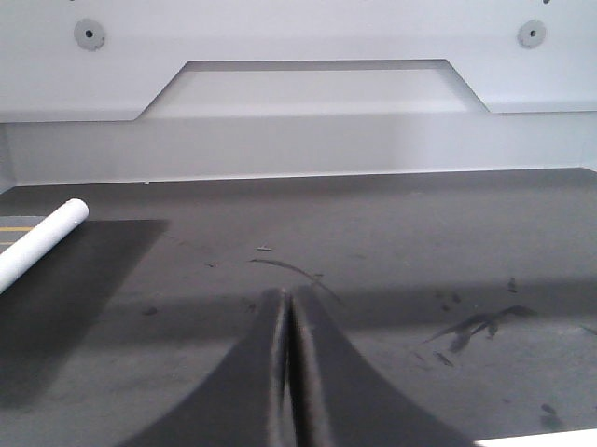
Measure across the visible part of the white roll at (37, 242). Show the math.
Physical size ~ 3.5 cm
Endpoints: (28, 232), (47, 253)
Apparent size = sqrt((47 - 28)**2 + (253 - 232)**2) = 28 px
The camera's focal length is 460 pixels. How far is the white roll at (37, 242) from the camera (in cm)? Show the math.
Depth = focal length * physical size / apparent size = 460 * 3.5 / 28 = 57.5 cm
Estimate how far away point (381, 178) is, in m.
0.983
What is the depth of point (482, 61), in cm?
94.9
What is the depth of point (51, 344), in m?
0.428
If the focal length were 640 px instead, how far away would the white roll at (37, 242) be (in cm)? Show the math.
Depth = focal length * physical size / apparent size = 640 * 3.5 / 28 = 80.0 cm
